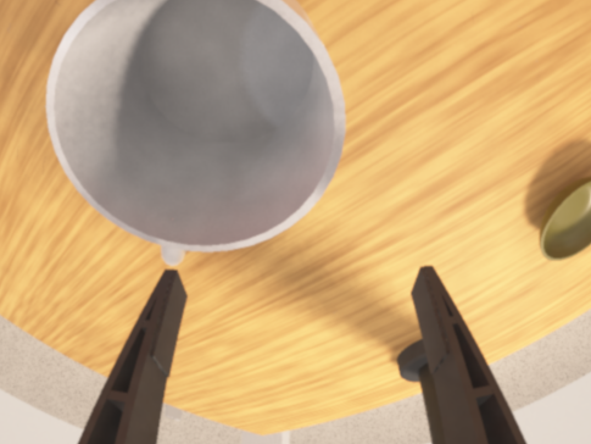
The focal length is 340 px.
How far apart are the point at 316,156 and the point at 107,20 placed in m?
0.080

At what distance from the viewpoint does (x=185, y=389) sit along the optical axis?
40.2 cm

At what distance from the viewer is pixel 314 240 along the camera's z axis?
22.8 cm

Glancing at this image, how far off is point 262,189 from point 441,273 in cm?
18.7

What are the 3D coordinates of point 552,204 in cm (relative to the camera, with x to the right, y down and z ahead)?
(18.1, -1.2, 19.5)

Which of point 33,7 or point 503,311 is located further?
point 503,311

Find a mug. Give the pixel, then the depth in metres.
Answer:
(196, 110), 0.161 metres

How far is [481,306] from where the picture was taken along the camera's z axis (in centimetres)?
29.5

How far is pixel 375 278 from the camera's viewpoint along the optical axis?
0.256 m

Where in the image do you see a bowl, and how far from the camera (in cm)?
(578, 217), 21.7 cm

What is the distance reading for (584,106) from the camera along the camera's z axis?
159 mm

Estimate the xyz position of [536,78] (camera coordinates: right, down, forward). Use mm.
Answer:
(138, -81, 151)

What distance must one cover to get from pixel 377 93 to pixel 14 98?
0.210 meters

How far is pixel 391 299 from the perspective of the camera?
275mm

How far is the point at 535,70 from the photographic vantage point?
0.485ft

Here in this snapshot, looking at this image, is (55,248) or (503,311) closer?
(55,248)

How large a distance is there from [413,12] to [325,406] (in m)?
0.483

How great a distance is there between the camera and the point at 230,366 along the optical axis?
1.150 feet
